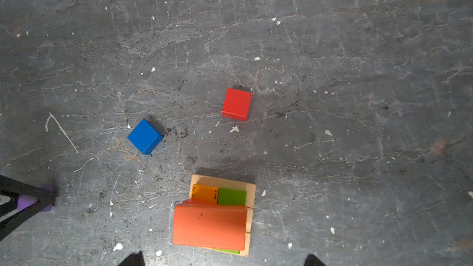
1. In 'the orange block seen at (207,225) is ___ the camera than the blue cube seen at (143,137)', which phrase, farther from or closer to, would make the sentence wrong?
farther from
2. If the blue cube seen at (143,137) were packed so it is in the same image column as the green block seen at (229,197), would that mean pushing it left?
no
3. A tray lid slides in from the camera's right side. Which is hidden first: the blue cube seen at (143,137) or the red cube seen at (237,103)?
the red cube
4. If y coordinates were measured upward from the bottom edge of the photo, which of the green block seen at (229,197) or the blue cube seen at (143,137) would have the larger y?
the blue cube
